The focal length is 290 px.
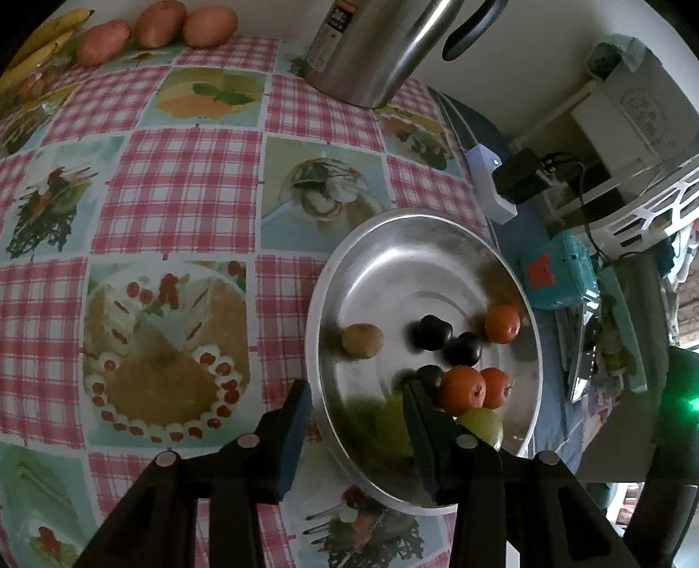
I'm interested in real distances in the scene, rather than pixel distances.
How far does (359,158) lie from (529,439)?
1.012 ft

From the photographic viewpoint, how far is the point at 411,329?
0.707ft

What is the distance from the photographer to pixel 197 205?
0.177 meters

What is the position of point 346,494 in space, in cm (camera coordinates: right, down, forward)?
(-0.2, 13.6, 14.9)

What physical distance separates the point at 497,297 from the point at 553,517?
244 mm

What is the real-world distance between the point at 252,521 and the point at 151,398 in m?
0.127

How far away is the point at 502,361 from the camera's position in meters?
0.245

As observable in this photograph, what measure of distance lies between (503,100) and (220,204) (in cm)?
57.3

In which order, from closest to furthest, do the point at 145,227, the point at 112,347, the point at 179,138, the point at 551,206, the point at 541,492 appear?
the point at 541,492, the point at 112,347, the point at 145,227, the point at 179,138, the point at 551,206

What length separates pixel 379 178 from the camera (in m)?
0.258

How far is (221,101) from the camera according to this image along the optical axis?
0.215m

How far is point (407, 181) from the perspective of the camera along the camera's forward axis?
10.84 inches

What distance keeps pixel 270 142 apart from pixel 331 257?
13.5 cm

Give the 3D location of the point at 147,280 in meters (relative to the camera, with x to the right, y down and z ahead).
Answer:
(-0.127, -0.006, 0.147)

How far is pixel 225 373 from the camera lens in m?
0.151

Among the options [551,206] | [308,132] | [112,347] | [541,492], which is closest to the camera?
[541,492]

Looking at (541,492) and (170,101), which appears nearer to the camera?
(541,492)

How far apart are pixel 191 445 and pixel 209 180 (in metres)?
0.181

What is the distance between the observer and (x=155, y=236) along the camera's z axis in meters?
0.157

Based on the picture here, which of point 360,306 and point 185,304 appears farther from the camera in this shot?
point 360,306

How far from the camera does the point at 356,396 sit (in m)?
0.177

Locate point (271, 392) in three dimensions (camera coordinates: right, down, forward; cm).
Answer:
(-4.8, 6.5, 15.8)
